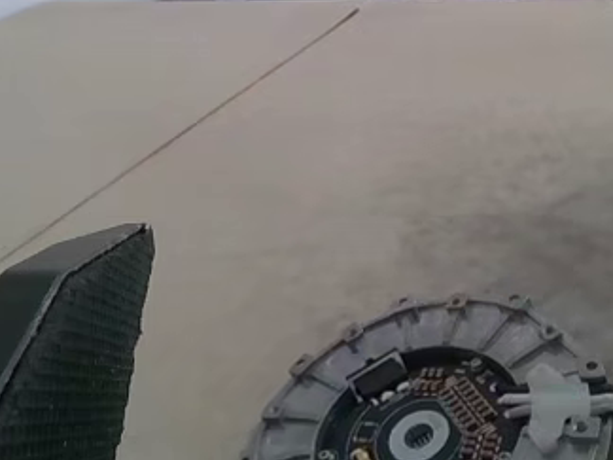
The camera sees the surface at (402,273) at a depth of 25.9 cm.
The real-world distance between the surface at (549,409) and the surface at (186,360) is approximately 11.7 cm.
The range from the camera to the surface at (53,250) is 9.1 cm.
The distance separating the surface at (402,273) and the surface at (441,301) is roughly 6.2 cm.
